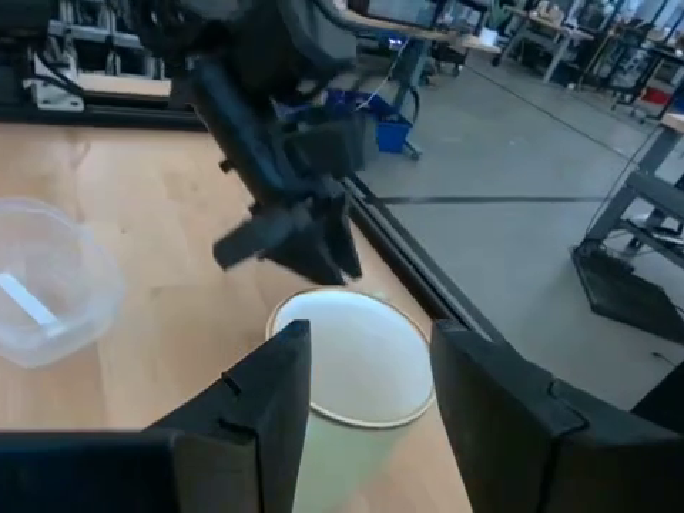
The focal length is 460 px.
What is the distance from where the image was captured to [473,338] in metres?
0.094

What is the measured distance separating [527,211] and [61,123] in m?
2.842

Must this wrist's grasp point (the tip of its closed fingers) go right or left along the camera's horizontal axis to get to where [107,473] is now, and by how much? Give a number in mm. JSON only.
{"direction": "left", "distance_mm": 24}

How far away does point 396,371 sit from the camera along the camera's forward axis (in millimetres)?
236

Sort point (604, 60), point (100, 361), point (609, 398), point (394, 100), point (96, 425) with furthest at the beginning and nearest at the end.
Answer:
point (604, 60) → point (394, 100) → point (609, 398) → point (100, 361) → point (96, 425)

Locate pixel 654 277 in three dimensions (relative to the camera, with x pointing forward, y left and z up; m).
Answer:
(2.673, -1.781, -0.118)

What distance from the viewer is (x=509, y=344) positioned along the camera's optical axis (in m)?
1.855

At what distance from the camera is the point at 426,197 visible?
8.832 feet

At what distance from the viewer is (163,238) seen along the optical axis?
0.443m

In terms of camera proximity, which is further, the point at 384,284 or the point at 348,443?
the point at 384,284

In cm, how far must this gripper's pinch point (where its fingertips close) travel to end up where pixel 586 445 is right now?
5.9

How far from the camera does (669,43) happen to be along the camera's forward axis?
4.633 metres

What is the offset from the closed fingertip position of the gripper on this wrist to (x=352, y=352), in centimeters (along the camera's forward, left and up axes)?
(12.9, 0.1, -3.1)

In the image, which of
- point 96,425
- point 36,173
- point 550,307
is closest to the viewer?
point 96,425

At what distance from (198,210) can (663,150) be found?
95.59 inches

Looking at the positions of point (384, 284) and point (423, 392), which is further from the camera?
point (384, 284)

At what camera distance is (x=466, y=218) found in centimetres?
261.8

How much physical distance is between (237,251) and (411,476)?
19.7 cm

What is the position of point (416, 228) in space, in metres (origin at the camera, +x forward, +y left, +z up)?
(2.376, -0.379, 0.142)

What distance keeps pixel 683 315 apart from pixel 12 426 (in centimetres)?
290.0

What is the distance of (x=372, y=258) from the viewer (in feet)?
1.709

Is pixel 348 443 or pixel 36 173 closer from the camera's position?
pixel 348 443

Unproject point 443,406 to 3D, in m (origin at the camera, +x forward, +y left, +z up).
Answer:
(0.096, -0.021, -0.031)

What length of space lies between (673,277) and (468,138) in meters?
1.743

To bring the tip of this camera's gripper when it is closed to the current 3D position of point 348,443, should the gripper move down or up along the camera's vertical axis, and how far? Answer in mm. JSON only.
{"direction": "down", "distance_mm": 68}

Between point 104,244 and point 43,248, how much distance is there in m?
0.049

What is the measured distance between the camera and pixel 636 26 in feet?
15.710
